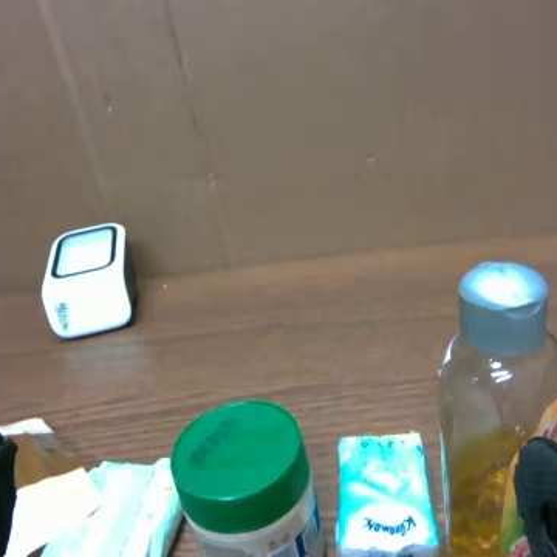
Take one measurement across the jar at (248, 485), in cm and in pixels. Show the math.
Actual span ≈ 6.1 cm
Edges: (180, 500), (310, 472)
Span in pixels = √((310 − 180)² + (500 − 472)²) = 133 px
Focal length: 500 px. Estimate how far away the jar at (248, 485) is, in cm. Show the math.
Distance = focal length × actual span / span in pixels = 500 × 6.1 / 133 = 22.9 cm
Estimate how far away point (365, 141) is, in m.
0.57
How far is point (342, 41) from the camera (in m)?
0.52
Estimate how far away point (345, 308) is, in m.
0.51
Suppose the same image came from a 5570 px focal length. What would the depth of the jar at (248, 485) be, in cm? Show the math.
Distance = focal length × actual span / span in pixels = 5570 × 6.1 / 133 = 255.5 cm
